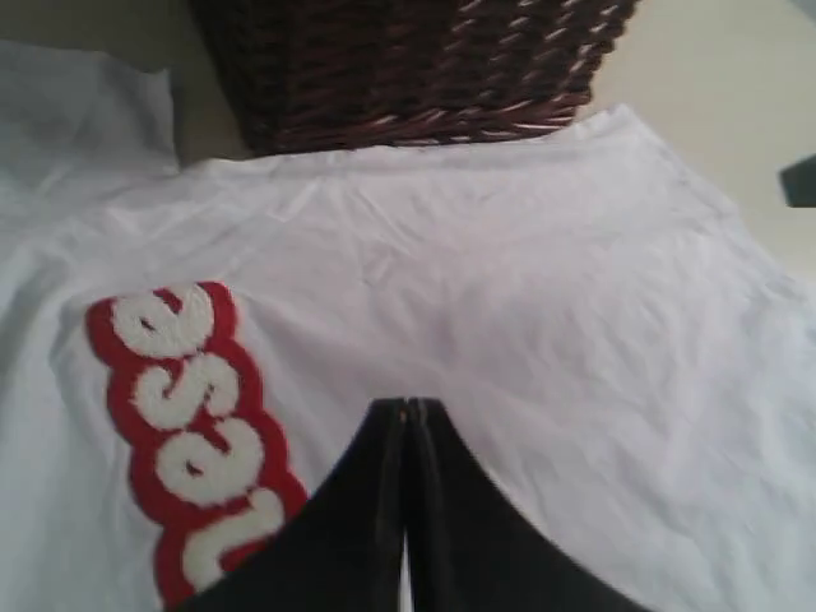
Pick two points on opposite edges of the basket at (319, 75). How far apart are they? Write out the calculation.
True size ≈ 26.1 cm
Opposite edges: (219, 77), (590, 77)
Apparent size = 590 - 219 = 371 px
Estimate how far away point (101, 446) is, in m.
0.277
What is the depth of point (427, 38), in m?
0.361
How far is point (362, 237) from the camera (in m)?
0.388
